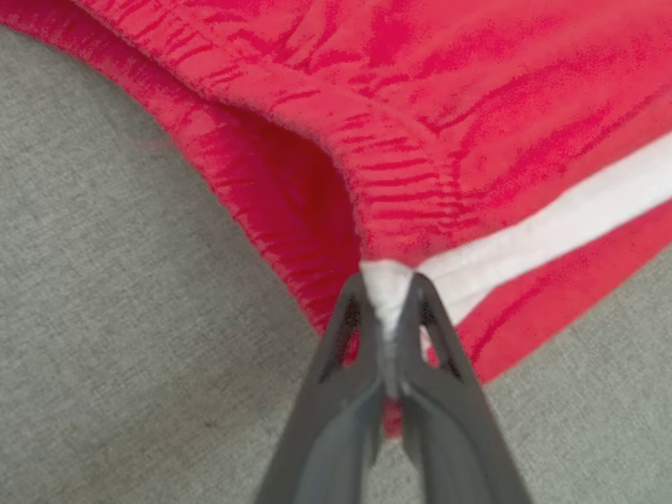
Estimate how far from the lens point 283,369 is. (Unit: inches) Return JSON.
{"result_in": 8}

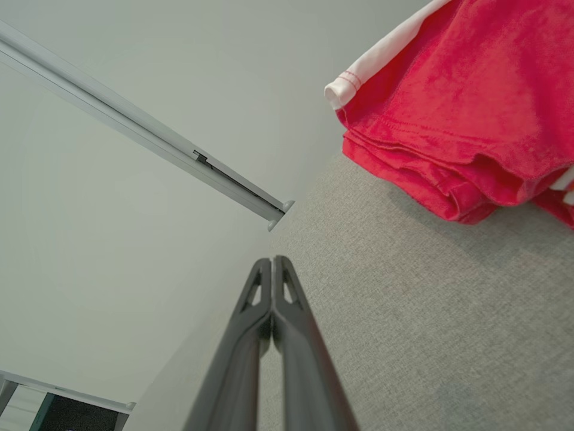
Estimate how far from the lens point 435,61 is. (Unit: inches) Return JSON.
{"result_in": 8}

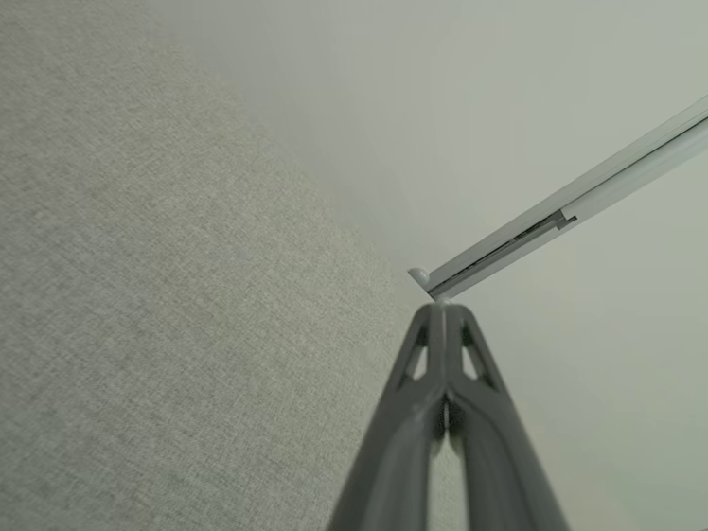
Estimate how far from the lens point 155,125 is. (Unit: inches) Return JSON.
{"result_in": 11}

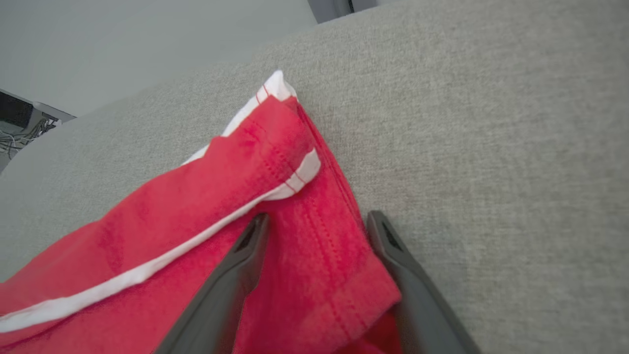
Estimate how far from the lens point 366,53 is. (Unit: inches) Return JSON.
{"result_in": 5}

